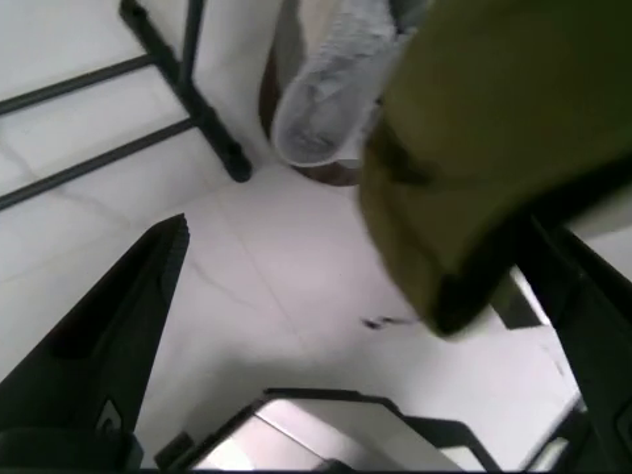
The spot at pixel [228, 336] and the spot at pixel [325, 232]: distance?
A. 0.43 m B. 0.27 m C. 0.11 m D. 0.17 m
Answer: B
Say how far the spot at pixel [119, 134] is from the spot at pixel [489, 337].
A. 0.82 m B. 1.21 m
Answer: A
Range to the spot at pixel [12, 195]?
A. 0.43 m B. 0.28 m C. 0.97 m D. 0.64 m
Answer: D
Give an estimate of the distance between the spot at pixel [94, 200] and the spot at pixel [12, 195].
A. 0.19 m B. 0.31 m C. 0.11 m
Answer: C
